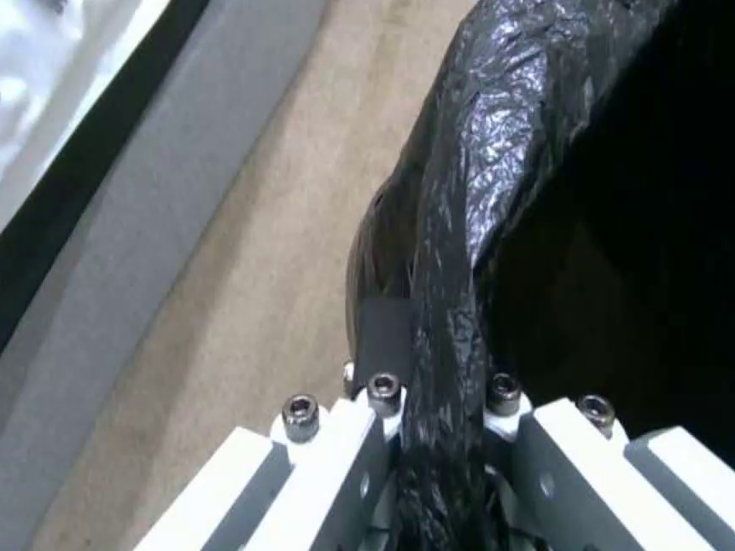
* **pixel x=167, y=155 observed depth:** 512 mm.
* **pixel x=37, y=279 depth:** 369 mm.
* **camera-nearest of pixel x=218, y=121 and pixel x=287, y=24:** Pixel x=218, y=121.
* **range to pixel x=281, y=232:** 613 mm.
* **distance between pixel x=236, y=362 and pixel x=218, y=121:** 252 mm.
* **line length pixel x=201, y=136 to pixel x=167, y=155:** 60 mm.
* **sensor-to-pixel x=236, y=362 distance:** 534 mm.
* **pixel x=201, y=136 depth:** 561 mm.
